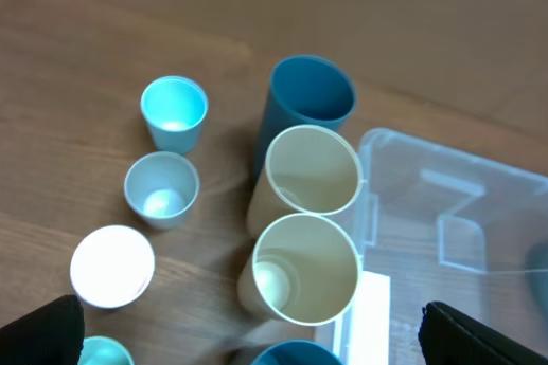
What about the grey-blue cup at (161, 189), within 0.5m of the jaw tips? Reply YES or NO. YES
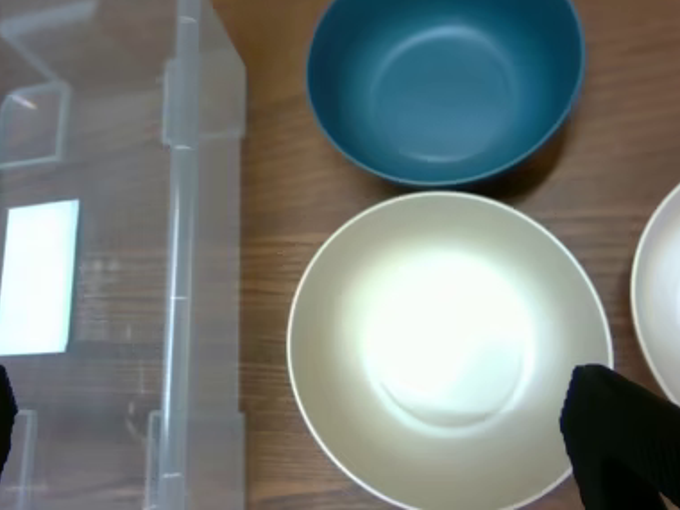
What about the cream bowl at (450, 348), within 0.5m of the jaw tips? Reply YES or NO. YES
